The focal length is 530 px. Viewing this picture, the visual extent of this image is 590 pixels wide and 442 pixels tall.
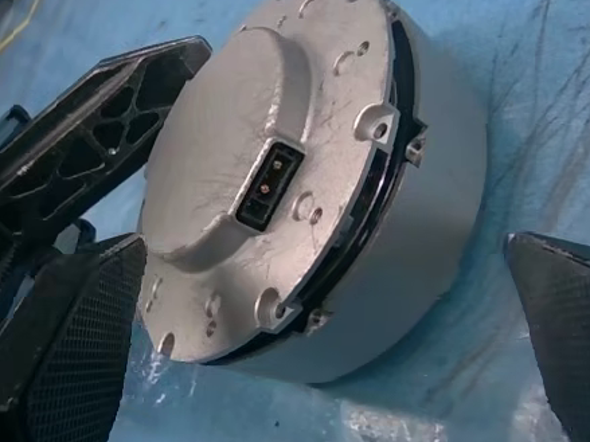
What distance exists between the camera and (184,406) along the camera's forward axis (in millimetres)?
174

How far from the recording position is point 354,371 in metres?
0.134

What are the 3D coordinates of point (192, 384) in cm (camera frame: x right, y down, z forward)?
(-3.3, 5.3, 17.4)

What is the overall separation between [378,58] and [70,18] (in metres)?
0.472

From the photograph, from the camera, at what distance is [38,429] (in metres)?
0.062

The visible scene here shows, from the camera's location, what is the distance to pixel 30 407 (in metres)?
0.060

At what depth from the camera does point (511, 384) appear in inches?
4.23

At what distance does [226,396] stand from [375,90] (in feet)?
0.354

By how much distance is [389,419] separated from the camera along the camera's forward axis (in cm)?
12.3

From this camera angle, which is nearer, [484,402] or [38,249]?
[484,402]

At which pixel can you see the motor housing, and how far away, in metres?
(414, 272), 0.108 metres

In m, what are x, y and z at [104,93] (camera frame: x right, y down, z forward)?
(-0.050, -0.033, 0.135)

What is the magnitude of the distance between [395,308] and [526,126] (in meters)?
0.053

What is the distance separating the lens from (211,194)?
0.113 meters

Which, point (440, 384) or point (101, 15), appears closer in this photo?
point (440, 384)

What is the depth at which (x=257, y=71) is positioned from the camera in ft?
0.366

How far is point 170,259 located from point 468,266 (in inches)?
2.63
